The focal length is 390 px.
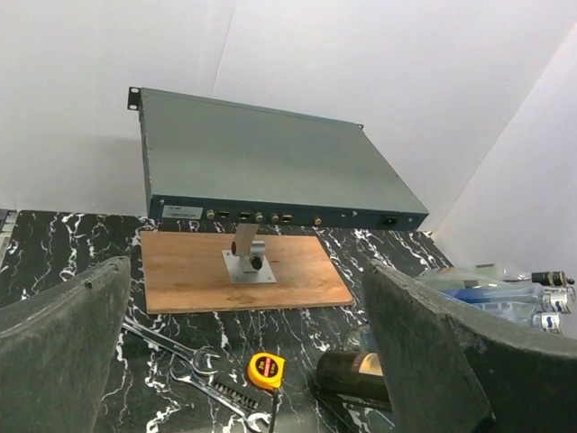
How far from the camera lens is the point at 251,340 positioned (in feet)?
2.30

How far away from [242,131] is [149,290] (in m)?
0.34

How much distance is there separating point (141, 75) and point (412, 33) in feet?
1.86

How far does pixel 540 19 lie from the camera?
92.8 cm

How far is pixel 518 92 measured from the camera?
1038 mm

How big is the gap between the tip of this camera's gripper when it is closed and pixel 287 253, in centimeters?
78.1

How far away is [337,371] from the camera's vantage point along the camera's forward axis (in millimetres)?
621

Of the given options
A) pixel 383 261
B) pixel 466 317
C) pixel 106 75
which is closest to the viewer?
pixel 466 317

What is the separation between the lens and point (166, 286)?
72.4cm

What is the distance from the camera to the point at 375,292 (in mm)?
138

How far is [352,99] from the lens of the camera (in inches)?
35.57

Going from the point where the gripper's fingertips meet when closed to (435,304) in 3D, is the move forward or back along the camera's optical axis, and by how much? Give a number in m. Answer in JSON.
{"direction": "back", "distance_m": 0.049}

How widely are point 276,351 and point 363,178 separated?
1.119ft

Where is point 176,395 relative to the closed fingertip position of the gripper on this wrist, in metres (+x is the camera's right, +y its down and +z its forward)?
(-0.153, 0.252, 0.423)

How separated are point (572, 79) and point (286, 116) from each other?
0.69m

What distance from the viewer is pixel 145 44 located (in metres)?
0.69

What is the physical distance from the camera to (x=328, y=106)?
894 mm

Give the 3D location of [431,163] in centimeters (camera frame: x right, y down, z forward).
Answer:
(38.5, -14.3, 110.2)

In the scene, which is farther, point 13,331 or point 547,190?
point 547,190

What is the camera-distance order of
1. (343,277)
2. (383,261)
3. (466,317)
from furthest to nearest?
(383,261) → (343,277) → (466,317)

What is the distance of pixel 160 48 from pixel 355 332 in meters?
0.67

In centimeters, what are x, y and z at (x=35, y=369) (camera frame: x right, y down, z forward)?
(-5.5, 3.3, 7.9)

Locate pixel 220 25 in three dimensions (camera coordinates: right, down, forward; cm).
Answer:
(-12.7, -35.5, 71.6)

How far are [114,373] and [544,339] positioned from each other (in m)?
0.62

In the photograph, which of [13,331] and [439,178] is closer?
[13,331]

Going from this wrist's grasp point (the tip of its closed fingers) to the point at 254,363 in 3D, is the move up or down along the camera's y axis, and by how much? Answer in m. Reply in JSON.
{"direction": "down", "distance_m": 0.225}

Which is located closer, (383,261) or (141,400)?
(141,400)
